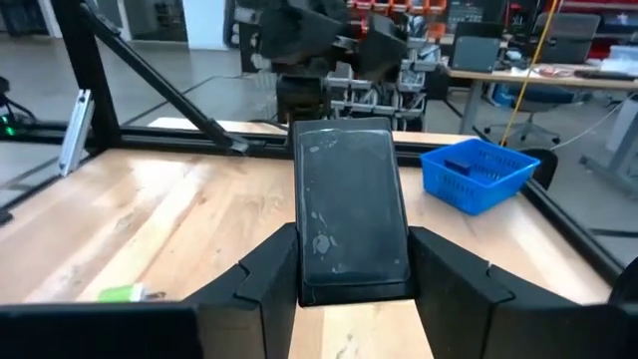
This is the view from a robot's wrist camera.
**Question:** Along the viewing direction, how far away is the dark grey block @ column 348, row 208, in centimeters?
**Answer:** 9.8 cm

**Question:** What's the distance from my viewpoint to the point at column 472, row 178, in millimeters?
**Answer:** 538 mm

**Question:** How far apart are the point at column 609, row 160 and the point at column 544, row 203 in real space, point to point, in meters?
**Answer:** 3.115 m

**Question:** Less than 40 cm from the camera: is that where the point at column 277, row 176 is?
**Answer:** no

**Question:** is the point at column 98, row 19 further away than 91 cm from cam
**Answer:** no

